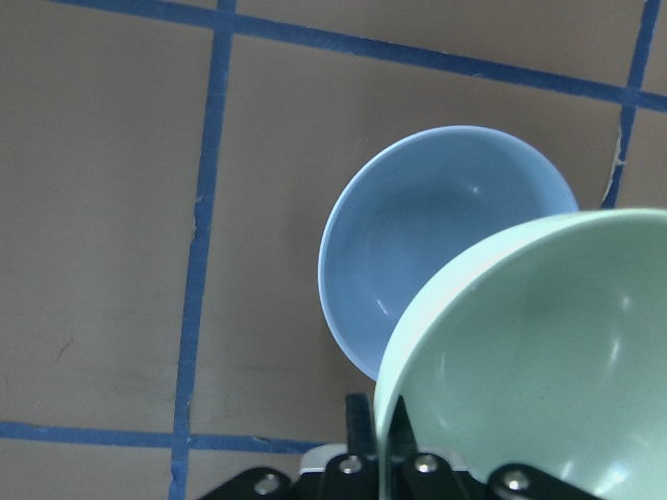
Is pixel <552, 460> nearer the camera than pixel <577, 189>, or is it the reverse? Pixel <552, 460>.
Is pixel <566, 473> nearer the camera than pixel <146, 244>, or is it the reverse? Pixel <566, 473>.
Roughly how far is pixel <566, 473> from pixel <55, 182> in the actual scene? 284 millimetres.
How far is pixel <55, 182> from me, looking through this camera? 261 millimetres.
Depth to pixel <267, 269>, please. 282 millimetres.
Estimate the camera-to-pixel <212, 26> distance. 257 millimetres.
